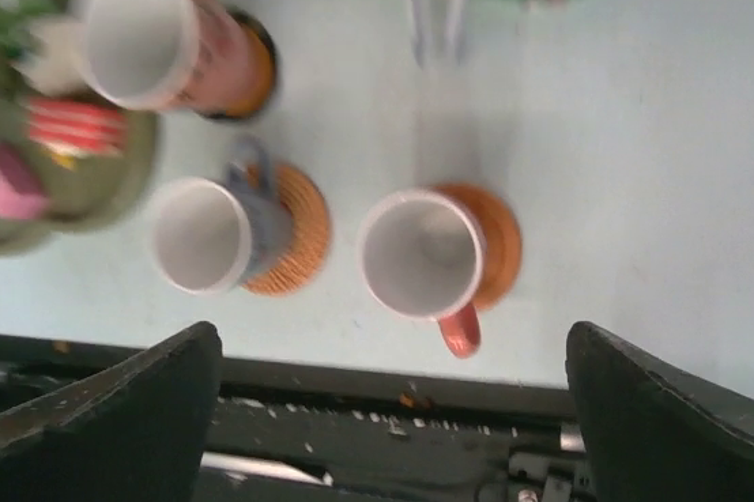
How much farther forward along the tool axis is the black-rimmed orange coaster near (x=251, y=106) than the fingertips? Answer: 0.276 m
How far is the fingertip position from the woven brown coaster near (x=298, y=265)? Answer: 0.287 m
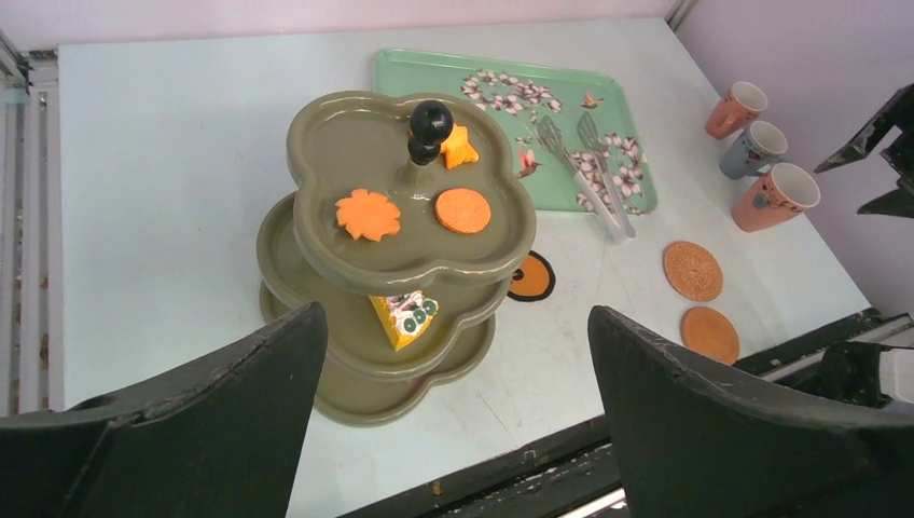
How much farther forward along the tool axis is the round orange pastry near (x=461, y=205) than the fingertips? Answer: 0.179 m
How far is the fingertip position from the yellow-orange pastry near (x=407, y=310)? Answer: 0.249 m
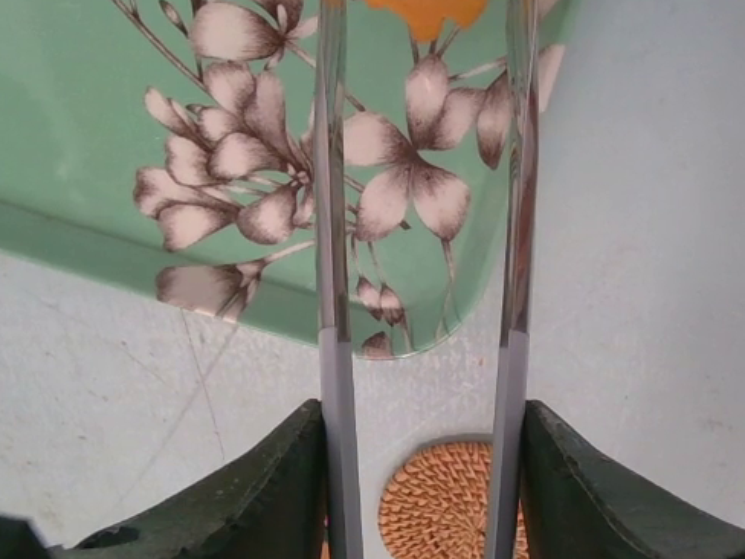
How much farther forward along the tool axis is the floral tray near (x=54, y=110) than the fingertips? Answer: 0.132 m
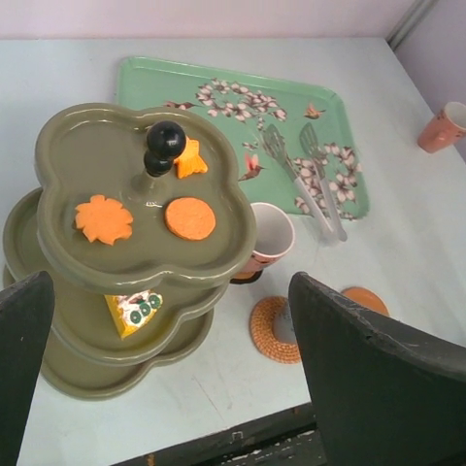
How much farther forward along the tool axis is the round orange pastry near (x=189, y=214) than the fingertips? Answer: 0.157 m
